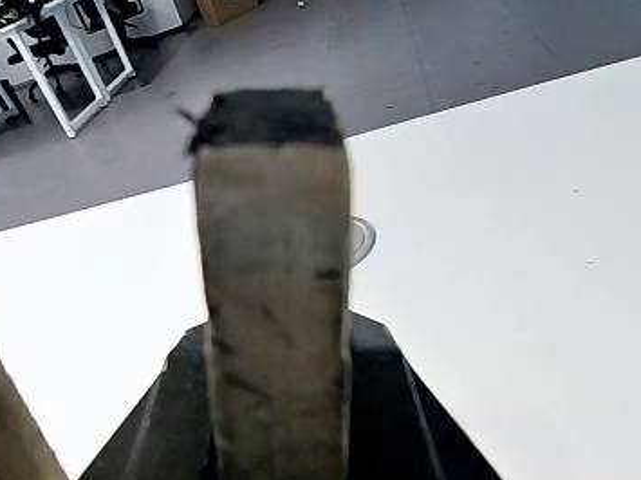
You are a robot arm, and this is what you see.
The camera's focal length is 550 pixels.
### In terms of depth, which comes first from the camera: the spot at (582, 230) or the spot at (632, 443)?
The spot at (632, 443)

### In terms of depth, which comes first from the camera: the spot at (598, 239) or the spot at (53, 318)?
The spot at (598, 239)

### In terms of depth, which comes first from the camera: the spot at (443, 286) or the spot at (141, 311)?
The spot at (443, 286)

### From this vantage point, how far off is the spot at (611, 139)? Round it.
Around 31 centimeters

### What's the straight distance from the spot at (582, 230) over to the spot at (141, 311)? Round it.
Around 23 centimeters

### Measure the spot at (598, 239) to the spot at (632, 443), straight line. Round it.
Around 11 centimeters

